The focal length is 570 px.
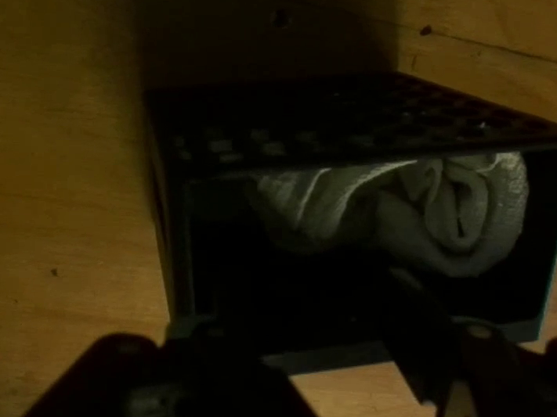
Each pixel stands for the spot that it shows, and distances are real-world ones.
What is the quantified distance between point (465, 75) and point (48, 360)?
0.937 ft

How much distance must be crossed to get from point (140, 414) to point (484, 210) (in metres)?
0.14

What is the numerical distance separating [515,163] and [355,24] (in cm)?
13.2

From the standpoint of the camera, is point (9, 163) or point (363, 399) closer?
point (9, 163)

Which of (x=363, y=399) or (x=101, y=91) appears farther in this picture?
(x=363, y=399)

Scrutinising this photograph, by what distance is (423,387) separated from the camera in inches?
5.62

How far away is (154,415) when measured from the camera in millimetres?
112

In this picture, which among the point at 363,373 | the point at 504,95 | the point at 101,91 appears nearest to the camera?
the point at 101,91

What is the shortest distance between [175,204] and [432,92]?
0.14 m

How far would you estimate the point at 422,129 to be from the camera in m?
0.20

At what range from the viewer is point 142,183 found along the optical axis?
0.30m

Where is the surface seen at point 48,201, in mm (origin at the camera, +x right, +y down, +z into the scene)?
(-120, -4, 290)

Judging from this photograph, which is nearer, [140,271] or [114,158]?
[114,158]

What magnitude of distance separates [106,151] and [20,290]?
0.09 metres

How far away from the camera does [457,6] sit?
311mm

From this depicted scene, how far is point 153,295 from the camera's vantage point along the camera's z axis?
327 mm

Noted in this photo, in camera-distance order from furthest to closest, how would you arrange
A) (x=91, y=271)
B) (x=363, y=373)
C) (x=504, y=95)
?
1. (x=363, y=373)
2. (x=504, y=95)
3. (x=91, y=271)

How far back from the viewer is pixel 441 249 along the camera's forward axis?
0.21m

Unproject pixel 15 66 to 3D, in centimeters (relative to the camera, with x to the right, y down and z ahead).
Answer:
(-12.4, -6.8, 26.1)

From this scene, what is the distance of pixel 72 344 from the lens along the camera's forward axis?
1.067ft

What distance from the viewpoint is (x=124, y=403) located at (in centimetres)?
10.1

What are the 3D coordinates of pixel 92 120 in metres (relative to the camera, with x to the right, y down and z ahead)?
(-0.094, -0.044, 0.281)

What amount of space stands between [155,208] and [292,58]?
0.349 feet
